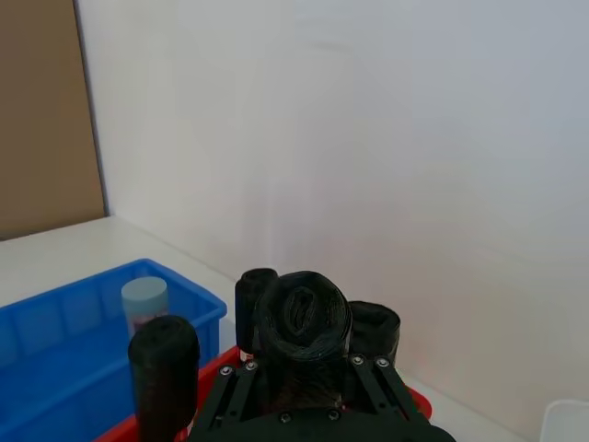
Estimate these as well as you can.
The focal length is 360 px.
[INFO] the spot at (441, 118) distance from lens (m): 0.33
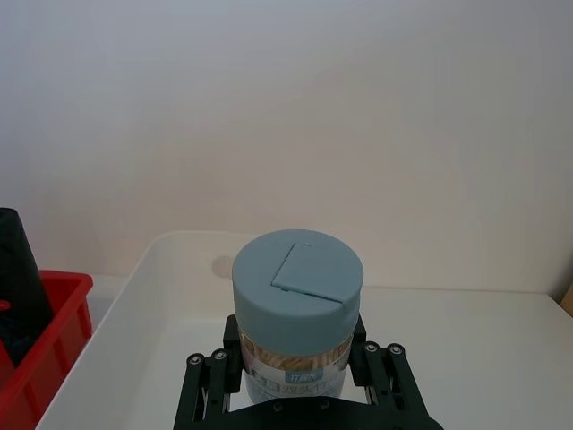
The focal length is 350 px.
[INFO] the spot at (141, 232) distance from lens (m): 0.46
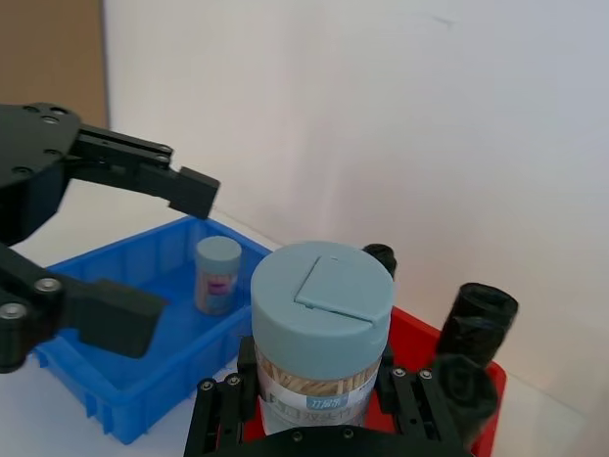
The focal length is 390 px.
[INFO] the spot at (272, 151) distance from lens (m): 0.57
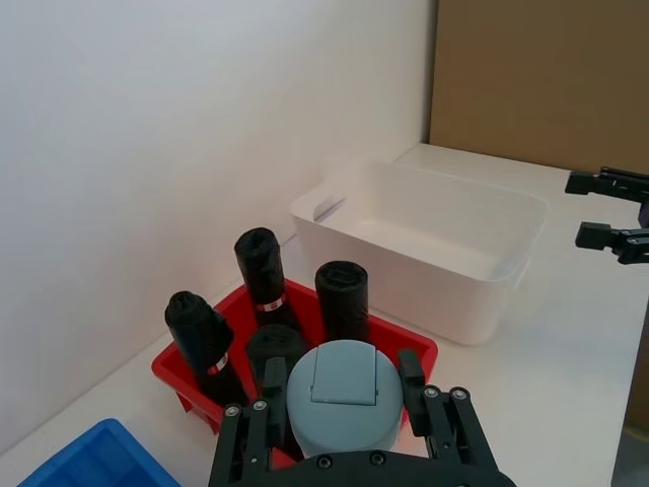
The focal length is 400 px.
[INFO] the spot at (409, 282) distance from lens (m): 0.46
